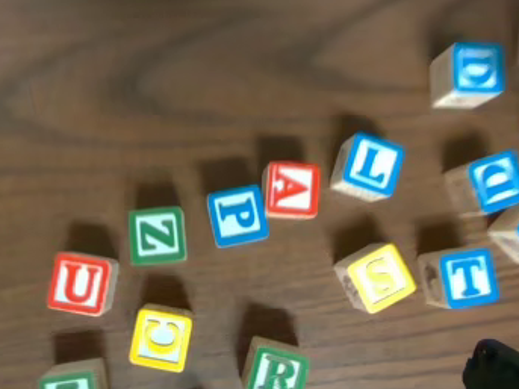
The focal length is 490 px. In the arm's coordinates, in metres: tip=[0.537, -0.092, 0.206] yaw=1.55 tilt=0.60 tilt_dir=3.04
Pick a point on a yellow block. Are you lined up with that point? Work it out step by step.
Yellow block: pixel (380, 276)
Where the gripper would land if it went straight down: (202, 297)
Offset right in the image ≈ 0.100 m
Offset up in the image ≈ 0.014 m
Image right, in the arm's axes = (cos(yaw), sin(yaw)) = (cos(1.55), sin(1.55)) = (0.021, 1.000)
Image up, in the arm's axes = (-sin(yaw), cos(yaw)) = (-1.000, 0.021)
Move = offset right × image right + offset up × image up = 0.100 × (0.021, 1.000) + 0.014 × (-1.000, 0.021) = (-0.012, 0.100) m
Goal = tip + move = (0.537, -0.092) + (-0.012, 0.100) = (0.525, 0.008) m
Distance to move = √((-0.012)² + 0.100²) = 0.101 m
Lined up (within 0.02 m)? 0.101 ≥ 0.02, so no
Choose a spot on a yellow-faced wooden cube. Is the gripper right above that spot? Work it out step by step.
Yellow-faced wooden cube: pixel (165, 323)
Where the gripper would land if it went straight down: (202, 297)
Offset right in the image ≈ -0.020 m
Offset up in the image ≈ -0.012 m
Image right, in the arm's axes = (cos(yaw), sin(yaw)) = (cos(1.55), sin(1.55)) = (0.021, 1.000)
Image up, in the arm's axes = (-sin(yaw), cos(yaw)) = (-1.000, 0.021)
Move = offset right × image right + offset up × image up = -0.020 × (0.021, 1.000) + (-0.012) × (-1.000, 0.021) = (0.012, -0.020) m
Goal = tip + move = (0.537, -0.092) + (0.012, -0.020) = (0.549, -0.112) m
Distance to move = √(0.012² + (-0.020)²) = 0.023 m
Lined up (within 0.02 m)? 0.023 ≥ 0.02, so no
